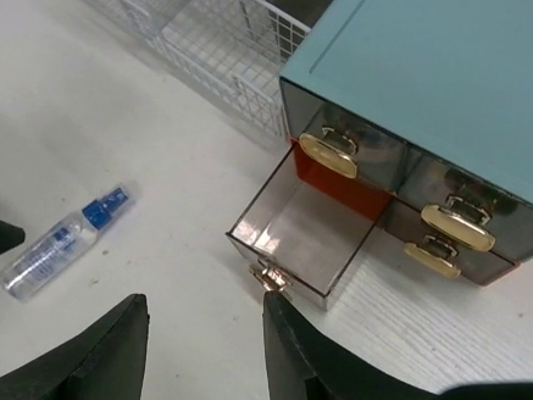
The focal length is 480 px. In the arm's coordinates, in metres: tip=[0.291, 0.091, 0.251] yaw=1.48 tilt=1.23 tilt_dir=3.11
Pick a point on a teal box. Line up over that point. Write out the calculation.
Teal box: pixel (448, 82)
Spot straight below the gripper: (275, 370)
Offset right in the image: about 0.108 m
Offset up in the image: about 0.124 m
Image right, in the arm's axes = (cos(yaw), sin(yaw)) = (cos(1.48), sin(1.48)) = (0.091, 0.996)
Image up, in the arm's axes = (-sin(yaw), cos(yaw)) = (-0.996, 0.091)
Move = offset right * image right + offset up * image up = 0.108 * (0.091, 0.996) + 0.124 * (-0.996, 0.091) = (-0.114, 0.119) m
Target = tip + move = (0.291, 0.091) + (-0.114, 0.119) = (0.177, 0.210) m
Length of the move = sqrt((-0.114)^2 + 0.119^2) = 0.165 m
Lined up to begin with (within 0.02 m)? 0.165 >= 0.02, so no
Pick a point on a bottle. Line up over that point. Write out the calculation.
Bottle: pixel (61, 246)
Spot straight below the gripper: (275, 370)
Offset right in the image: about -0.182 m
Offset up in the image: about 0.110 m
Image right, in the arm's axes = (cos(yaw), sin(yaw)) = (cos(1.48), sin(1.48)) = (0.091, 0.996)
Image up, in the arm's axes = (-sin(yaw), cos(yaw)) = (-0.996, 0.091)
Move = offset right * image right + offset up * image up = -0.182 * (0.091, 0.996) + 0.110 * (-0.996, 0.091) = (-0.126, -0.171) m
Target = tip + move = (0.291, 0.091) + (-0.126, -0.171) = (0.165, -0.080) m
Length of the move = sqrt((-0.126)^2 + (-0.171)^2) = 0.212 m
Lined up to begin with (within 0.02 m)? 0.212 >= 0.02, so no
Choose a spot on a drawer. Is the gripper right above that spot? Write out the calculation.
Drawer: pixel (470, 210)
Spot straight below the gripper: (275, 370)
Offset right in the image: about 0.116 m
Offset up in the image: about 0.065 m
Image right, in the arm's axes = (cos(yaw), sin(yaw)) = (cos(1.48), sin(1.48)) = (0.091, 0.996)
Image up, in the arm's axes = (-sin(yaw), cos(yaw)) = (-0.996, 0.091)
Move = offset right * image right + offset up * image up = 0.116 * (0.091, 0.996) + 0.065 * (-0.996, 0.091) = (-0.054, 0.121) m
Target = tip + move = (0.291, 0.091) + (-0.054, 0.121) = (0.237, 0.212) m
Length of the move = sqrt((-0.054)^2 + 0.121^2) = 0.133 m
Lined up (within 0.02 m)? 0.133 >= 0.02, so no
